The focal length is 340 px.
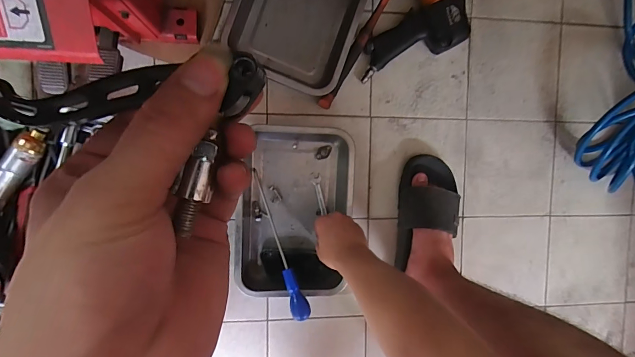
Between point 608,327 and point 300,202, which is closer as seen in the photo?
point 300,202

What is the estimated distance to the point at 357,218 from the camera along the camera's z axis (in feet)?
2.267

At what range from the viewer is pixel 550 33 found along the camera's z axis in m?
0.721

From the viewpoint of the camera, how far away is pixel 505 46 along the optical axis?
70.2cm

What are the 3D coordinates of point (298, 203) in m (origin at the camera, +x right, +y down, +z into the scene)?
(-0.037, 0.048, 0.668)

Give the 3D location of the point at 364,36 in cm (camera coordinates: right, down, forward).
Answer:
(8.5, -25.8, 62.6)

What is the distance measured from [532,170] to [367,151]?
1.195ft

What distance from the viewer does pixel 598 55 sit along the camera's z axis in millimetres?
731

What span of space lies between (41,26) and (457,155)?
0.687 meters

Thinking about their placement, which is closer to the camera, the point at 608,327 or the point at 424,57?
the point at 424,57

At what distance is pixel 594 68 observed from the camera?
28.79 inches

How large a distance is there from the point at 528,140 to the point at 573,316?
40.9cm

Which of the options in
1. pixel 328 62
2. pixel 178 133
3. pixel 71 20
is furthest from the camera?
pixel 328 62

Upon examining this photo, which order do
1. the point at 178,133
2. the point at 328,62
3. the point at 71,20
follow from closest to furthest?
the point at 178,133, the point at 71,20, the point at 328,62

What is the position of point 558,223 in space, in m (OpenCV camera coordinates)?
(0.526, 0.098, 0.750)

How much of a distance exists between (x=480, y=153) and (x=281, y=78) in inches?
17.08

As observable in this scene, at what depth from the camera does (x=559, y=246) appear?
0.758 meters

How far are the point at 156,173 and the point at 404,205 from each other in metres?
0.605

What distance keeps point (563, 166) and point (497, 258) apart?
0.794 ft

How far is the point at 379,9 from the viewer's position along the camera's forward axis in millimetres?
621

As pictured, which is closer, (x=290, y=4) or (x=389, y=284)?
(x=389, y=284)

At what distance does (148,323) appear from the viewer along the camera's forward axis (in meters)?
0.109

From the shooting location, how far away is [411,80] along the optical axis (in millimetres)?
684
